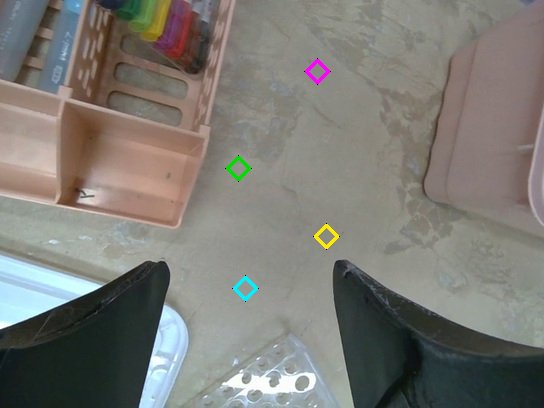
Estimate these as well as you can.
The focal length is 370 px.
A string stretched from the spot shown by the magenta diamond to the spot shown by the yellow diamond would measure 15.8 cm.
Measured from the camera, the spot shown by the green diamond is 32.4 cm away.
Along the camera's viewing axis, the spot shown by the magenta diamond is 34.8 cm out.
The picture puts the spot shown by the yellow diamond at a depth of 35.4 cm.
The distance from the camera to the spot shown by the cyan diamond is 32.8 cm.
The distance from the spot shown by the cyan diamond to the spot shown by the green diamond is 10.7 cm.
